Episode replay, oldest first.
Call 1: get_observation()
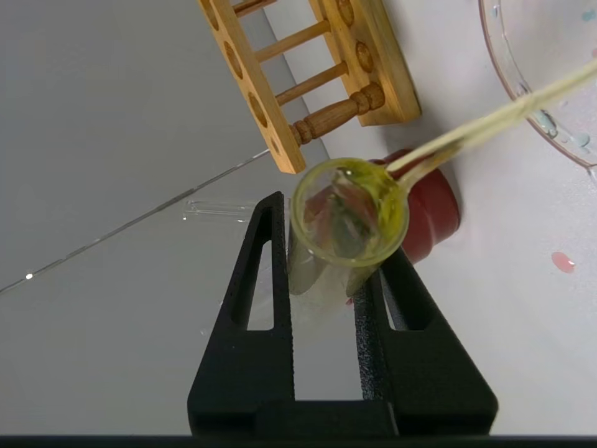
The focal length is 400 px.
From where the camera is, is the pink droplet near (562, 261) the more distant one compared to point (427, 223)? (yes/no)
no
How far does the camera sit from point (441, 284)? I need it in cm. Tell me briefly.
Somewhere near 35.4 cm.
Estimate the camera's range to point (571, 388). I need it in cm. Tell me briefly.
Roughly 25.1 cm.
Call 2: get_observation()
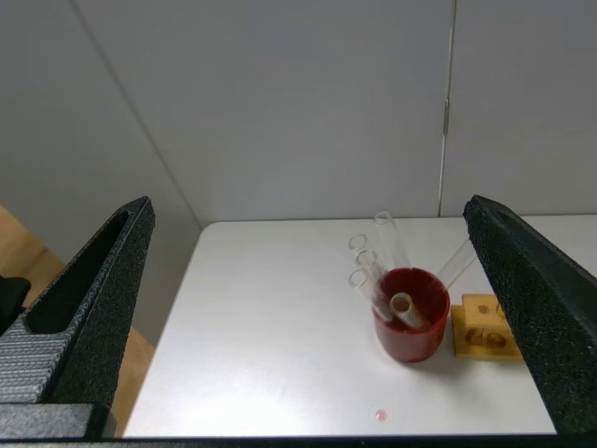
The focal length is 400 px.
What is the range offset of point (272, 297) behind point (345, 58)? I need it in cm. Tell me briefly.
Around 13.9 cm deeper.
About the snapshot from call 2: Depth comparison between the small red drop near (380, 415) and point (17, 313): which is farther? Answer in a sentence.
Point (17, 313) is farther.
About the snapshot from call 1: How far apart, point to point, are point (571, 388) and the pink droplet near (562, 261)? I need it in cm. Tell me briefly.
10.3 cm
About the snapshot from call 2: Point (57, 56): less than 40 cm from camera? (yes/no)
no
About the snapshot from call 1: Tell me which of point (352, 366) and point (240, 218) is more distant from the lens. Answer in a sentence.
Point (352, 366) sits farther back.
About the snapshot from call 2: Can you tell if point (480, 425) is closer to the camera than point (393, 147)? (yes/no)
yes
